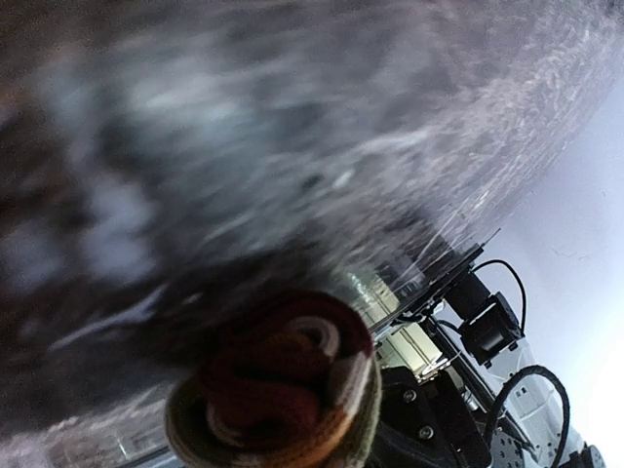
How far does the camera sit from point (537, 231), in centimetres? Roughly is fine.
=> 56 cm
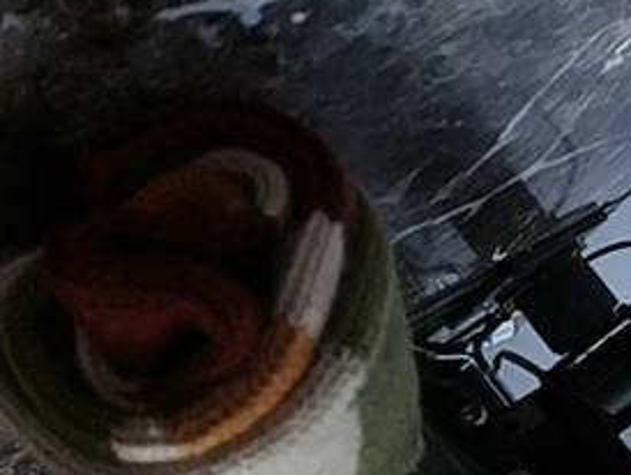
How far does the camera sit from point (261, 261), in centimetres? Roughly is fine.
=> 8 cm
